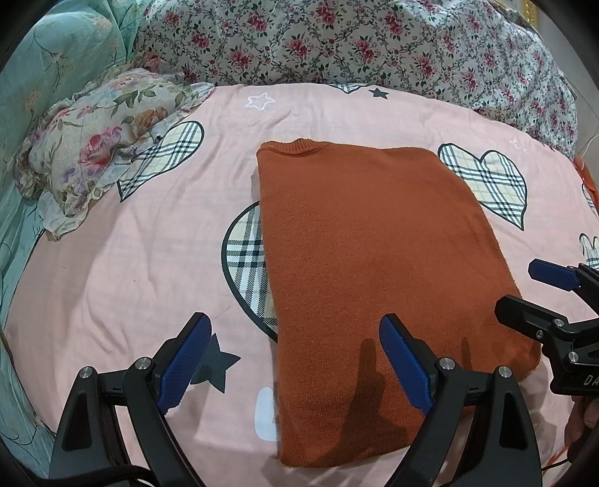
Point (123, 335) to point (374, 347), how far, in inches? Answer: 8.8 inches
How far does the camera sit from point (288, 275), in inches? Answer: 7.2 inches
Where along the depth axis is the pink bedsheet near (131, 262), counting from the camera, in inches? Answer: 8.7 inches
